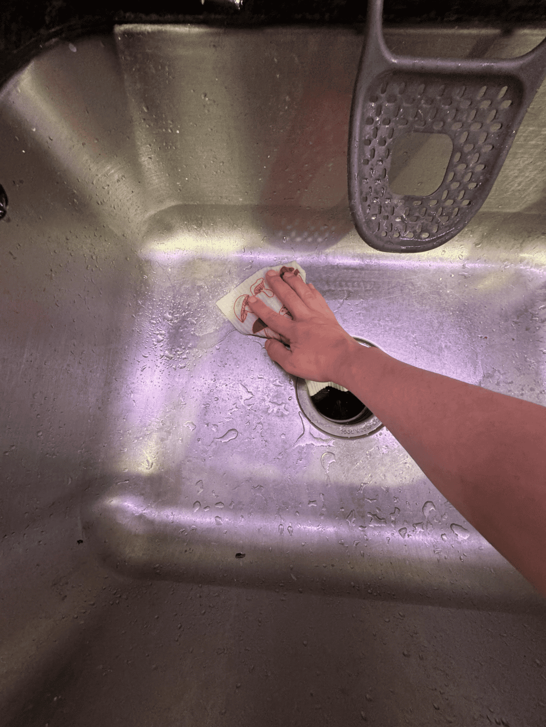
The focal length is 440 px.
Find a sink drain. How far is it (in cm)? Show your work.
Pixel: (337, 410)
Edge pixels: (295, 388), (377, 430)
Size in pixels = √((377 − 295)² + (430 − 388)²) = 92 px
Actual size ≈ 11.0 cm
Distance from the camera = focal length × actual size / size in pixels = 440 × 11.0 / 92 = 52.6 cm
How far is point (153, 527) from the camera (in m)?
0.488
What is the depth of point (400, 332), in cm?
54.6
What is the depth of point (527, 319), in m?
0.547
